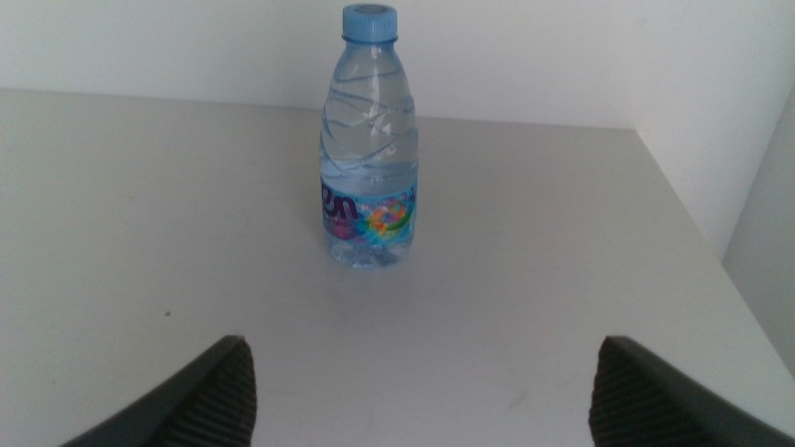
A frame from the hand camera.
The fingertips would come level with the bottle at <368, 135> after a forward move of 24 cm.
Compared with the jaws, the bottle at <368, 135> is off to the left.
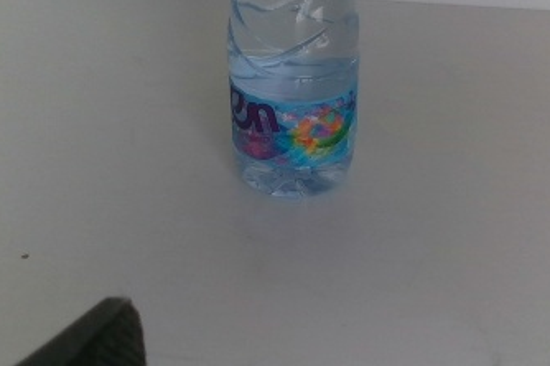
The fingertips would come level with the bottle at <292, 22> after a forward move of 24 cm.
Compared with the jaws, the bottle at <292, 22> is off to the left.
